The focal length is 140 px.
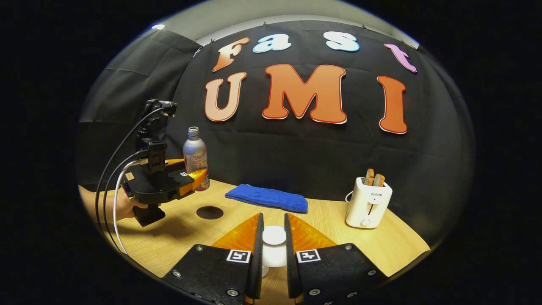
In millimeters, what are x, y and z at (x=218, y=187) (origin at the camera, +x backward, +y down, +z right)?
(-686, 194, -300)

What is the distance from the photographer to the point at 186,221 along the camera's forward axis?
12.80 inches

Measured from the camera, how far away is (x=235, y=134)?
0.68 metres

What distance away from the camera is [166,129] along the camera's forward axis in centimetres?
85.6

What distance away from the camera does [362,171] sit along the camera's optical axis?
0.49 m

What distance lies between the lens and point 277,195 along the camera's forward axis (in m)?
0.59

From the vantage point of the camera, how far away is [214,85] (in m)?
0.70

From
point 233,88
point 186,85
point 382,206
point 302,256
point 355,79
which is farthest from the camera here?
point 186,85

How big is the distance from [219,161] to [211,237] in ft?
1.75

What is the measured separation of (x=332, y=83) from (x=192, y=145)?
585 mm

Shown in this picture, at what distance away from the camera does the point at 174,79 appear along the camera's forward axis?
770 millimetres

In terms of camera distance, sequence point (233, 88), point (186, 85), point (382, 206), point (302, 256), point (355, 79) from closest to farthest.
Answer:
point (302, 256) < point (382, 206) < point (355, 79) < point (233, 88) < point (186, 85)

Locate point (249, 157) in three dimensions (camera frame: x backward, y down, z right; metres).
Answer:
(-0.673, 0.007, -0.120)

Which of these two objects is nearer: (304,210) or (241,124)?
(304,210)

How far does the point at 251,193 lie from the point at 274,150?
0.25m

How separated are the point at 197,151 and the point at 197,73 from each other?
96.1 cm

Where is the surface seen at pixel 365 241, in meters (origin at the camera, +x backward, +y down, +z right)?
(-0.245, 0.284, 0.273)

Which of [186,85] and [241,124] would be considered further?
[186,85]

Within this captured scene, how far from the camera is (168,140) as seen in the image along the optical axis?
86.7 centimetres

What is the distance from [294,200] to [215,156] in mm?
525

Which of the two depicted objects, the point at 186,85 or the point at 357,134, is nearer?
the point at 357,134

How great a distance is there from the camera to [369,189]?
311 millimetres

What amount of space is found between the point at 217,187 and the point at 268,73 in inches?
28.99
